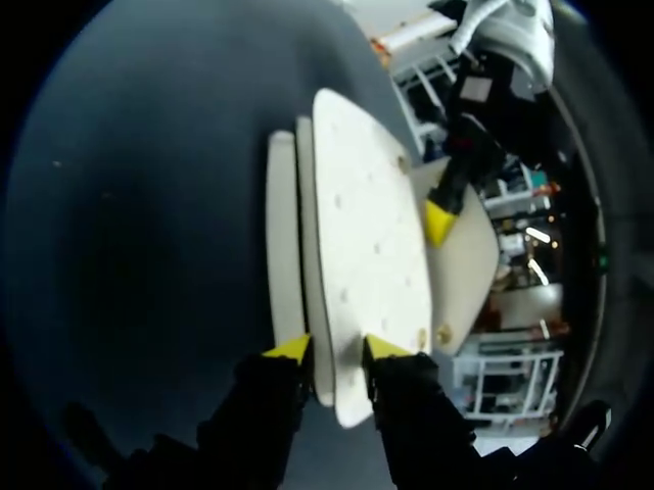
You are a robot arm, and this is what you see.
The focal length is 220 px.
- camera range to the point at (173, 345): 8.5 cm
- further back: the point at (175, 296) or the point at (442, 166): the point at (442, 166)
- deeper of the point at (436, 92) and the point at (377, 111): the point at (436, 92)
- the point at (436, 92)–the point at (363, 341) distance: 411.8 cm
